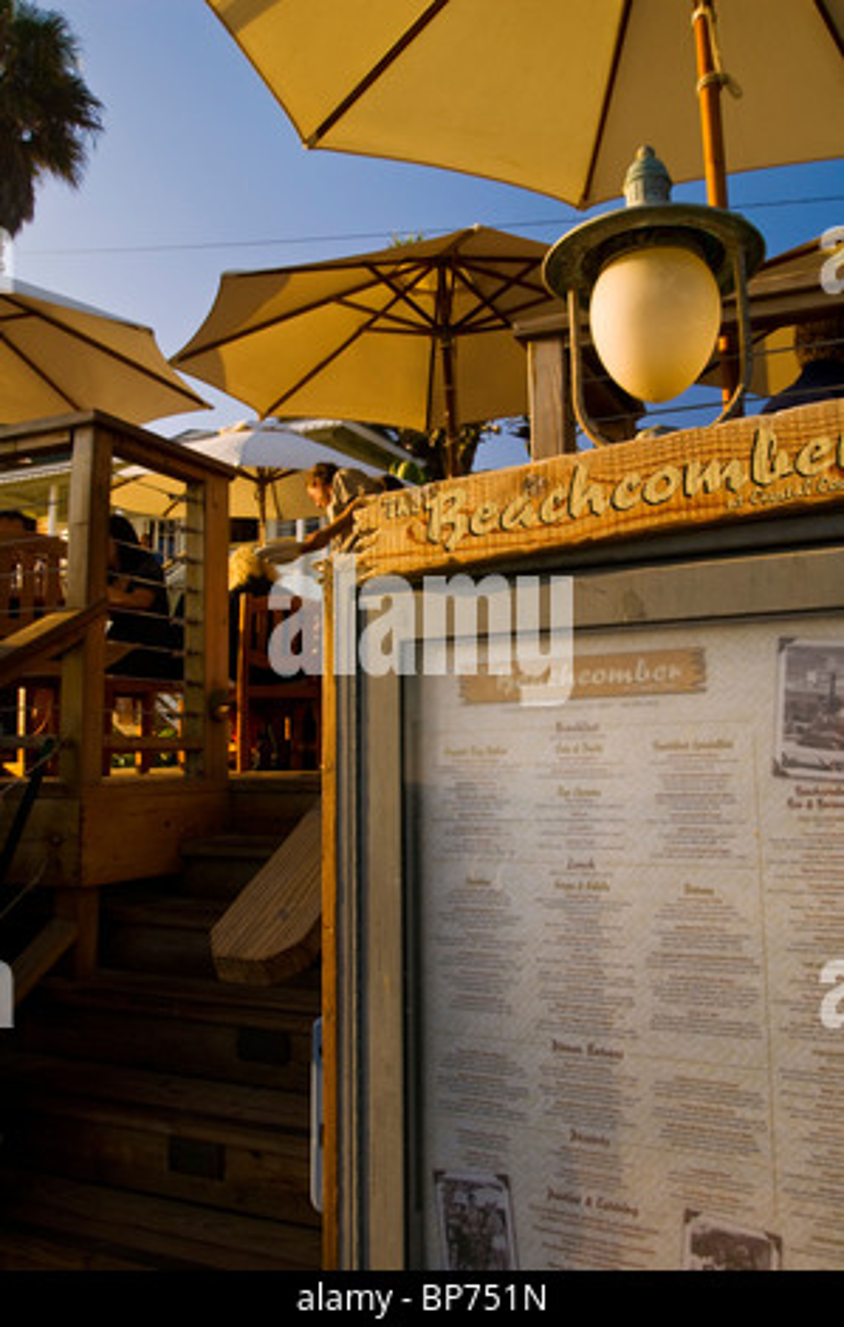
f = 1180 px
camera to the spot at pixel 729,935 distance pls
[A] 0.89 m
[B] 0.57 m
[C] 1.39 m
[D] 2.17 m
[C]

the stair step located at 179,1026 further than 2.1 m from cam
[A] No
[B] Yes
[B]

Quick one: depth of the spot at pixel 486,952?
[A] 5.74 m
[B] 2.93 m
[C] 1.49 m
[C]

quick q: the spot at pixel 805,40 farther from cam than the spot at pixel 489,1125?
[A] No
[B] Yes
[B]

The spot at pixel 805,40 is how far from the stair step located at 179,1026?
[A] 3.81 m
[B] 7.63 m
[C] 0.95 m
[D] 1.90 m
[A]

Let me check the distance from the spot at pixel 729,935 to the spot at pixel 486,952.
[A] 0.30 m
[B] 1.25 m
[C] 0.61 m
[D] 2.54 m
[A]

